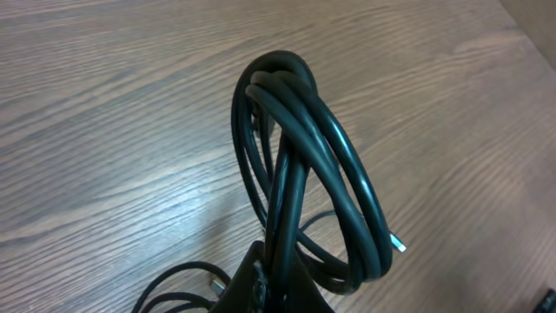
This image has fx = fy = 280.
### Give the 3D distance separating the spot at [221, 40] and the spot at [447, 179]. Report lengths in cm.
~36.0 cm.

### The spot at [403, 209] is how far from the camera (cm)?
~35.5 cm.

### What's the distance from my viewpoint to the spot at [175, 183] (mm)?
~283 mm.

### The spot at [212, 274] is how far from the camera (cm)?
~26.5 cm.

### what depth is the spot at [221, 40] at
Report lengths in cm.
~35.9 cm.

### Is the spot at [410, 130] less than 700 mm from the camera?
Yep.

